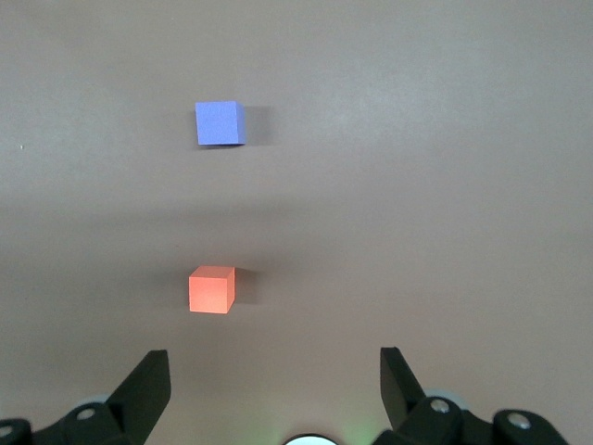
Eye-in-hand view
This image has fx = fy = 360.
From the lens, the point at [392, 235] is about 23.9 inches away.
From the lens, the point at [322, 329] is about 25.4 inches away.
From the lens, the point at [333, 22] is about 21.3 inches away.
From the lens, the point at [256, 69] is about 22.0 inches away.
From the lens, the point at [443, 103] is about 22.0 inches away.
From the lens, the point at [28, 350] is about 26.7 inches away.
